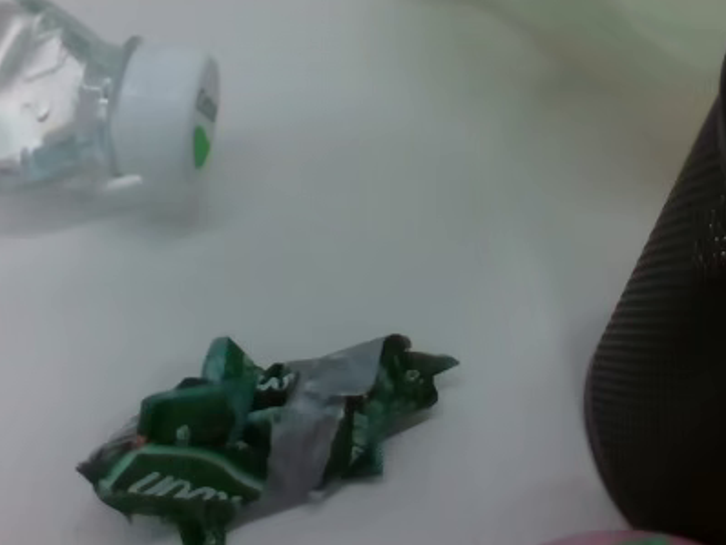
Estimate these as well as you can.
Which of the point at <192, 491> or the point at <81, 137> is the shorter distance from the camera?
The point at <192, 491>

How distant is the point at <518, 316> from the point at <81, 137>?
Roughly 11.1 cm

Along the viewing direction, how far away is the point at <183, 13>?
Roughly 31.8 cm

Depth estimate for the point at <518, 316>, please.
Roughly 26.7 cm

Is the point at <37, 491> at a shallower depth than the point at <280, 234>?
Yes

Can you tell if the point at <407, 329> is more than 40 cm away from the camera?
No

